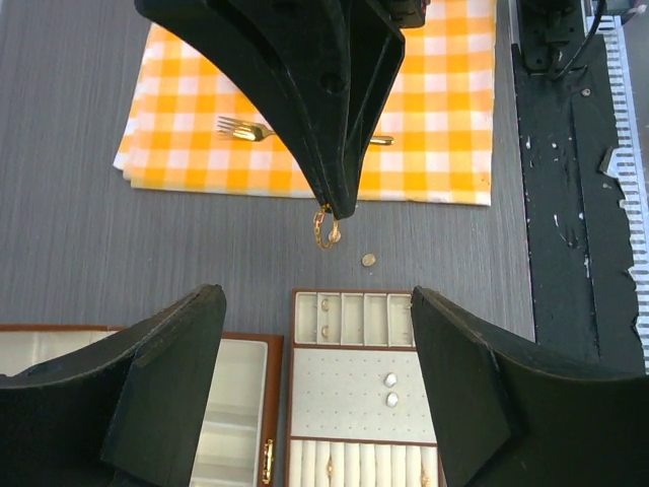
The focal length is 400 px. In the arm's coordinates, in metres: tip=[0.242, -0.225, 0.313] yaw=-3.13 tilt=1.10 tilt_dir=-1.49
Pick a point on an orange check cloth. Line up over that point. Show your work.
Orange check cloth: at (438, 114)
Where the gripper would land: (355, 319)
Gap right in the picture: about 0.103 m
Gap up in the picture: about 0.238 m
Picture right, in the arm's axes = (cos(yaw), sin(yaw)) = (cos(-3.13), sin(-3.13)) = (-1.000, -0.012)
Picture up, in the arm's axes = (-sin(yaw), cos(yaw)) = (0.012, -1.000)
Move = gap right * picture right + gap up * picture up = 0.103 * (-1.000, -0.012) + 0.238 * (0.012, -1.000) = (-0.100, -0.239) m
New position = tip + move = (0.242, -0.225) + (-0.100, -0.239) = (0.142, -0.464) m
Length of the move = sqrt((-0.100)^2 + (-0.239)^2) = 0.259 m
Lined up already (within 0.02 m)? 0.259 >= 0.02, so no
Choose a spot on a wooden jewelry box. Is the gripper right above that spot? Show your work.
Wooden jewelry box: at (361, 430)
Where the gripper would land: (355, 319)
Gap right in the picture: about 0.006 m
Gap up in the picture: about -0.110 m
Picture right, in the arm's axes = (cos(yaw), sin(yaw)) = (cos(-3.13), sin(-3.13)) = (-1.000, -0.012)
Picture up, in the arm's axes = (-sin(yaw), cos(yaw)) = (0.012, -1.000)
Move = gap right * picture right + gap up * picture up = 0.006 * (-1.000, -0.012) + (-0.110) * (0.012, -1.000) = (-0.007, 0.110) m
New position = tip + move = (0.242, -0.225) + (-0.007, 0.110) = (0.235, -0.115) m
Length of the move = sqrt((-0.007)^2 + 0.110^2) = 0.110 m
Lined up (within 0.02 m)? 0.110 >= 0.02, so no
